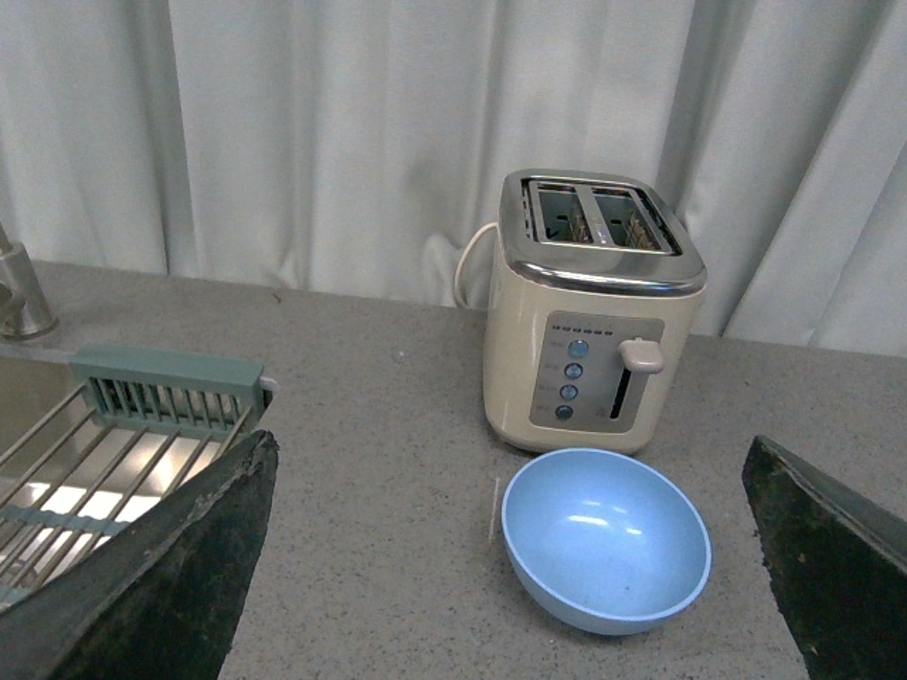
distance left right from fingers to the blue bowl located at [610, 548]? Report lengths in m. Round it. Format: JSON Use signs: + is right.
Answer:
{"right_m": 0.11}
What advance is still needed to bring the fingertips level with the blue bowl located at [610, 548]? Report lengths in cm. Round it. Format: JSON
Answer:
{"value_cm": 21}
